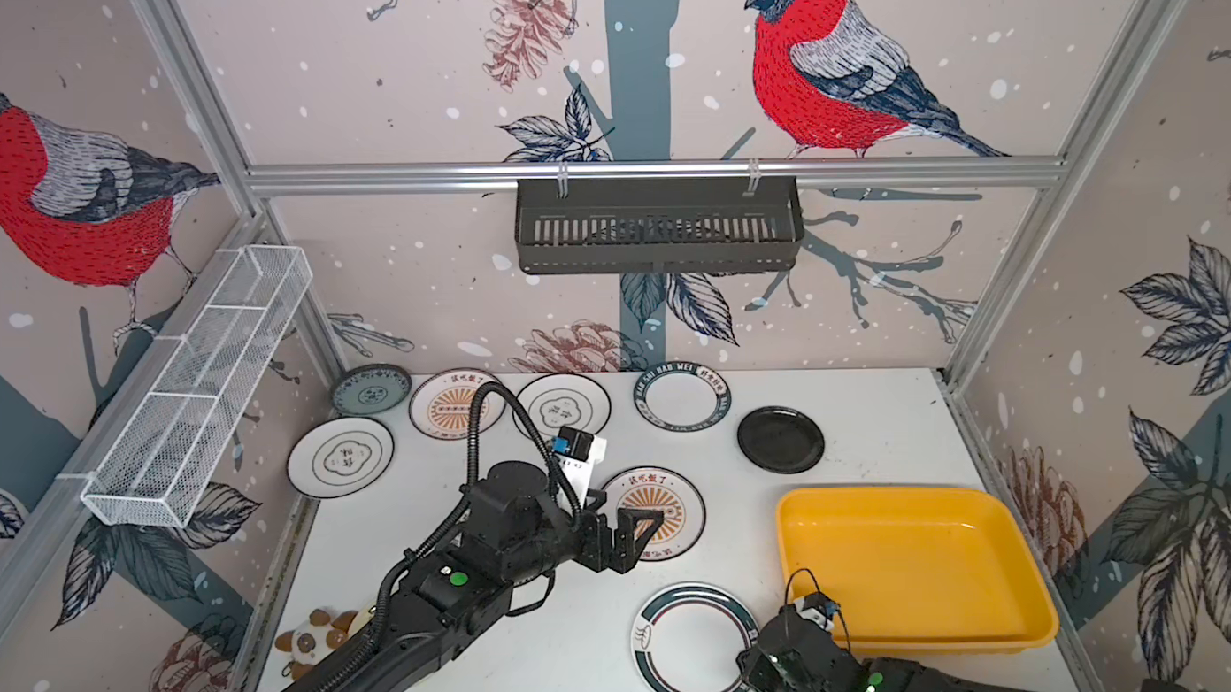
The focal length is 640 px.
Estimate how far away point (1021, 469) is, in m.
1.070
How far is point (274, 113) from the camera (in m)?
0.897
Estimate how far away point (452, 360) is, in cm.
124.6
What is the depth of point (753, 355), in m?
1.237
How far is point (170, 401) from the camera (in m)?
0.760
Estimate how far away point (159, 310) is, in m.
0.805
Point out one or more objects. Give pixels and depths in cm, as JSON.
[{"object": "small teal plate", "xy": [368, 388], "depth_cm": 121.4}, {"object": "small black plate", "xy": [780, 440], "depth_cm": 112.4}, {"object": "white plate dark rim", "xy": [340, 456], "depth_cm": 111.2}, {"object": "black hanging wire basket", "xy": [604, 225], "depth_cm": 107.6}]
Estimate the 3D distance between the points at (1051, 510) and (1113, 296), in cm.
33.2
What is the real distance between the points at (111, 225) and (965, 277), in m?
1.227
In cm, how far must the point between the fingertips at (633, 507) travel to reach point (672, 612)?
23.9
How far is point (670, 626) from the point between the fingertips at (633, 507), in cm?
24.0
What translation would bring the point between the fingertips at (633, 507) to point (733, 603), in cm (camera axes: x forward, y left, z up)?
14.9, -14.6, -15.4
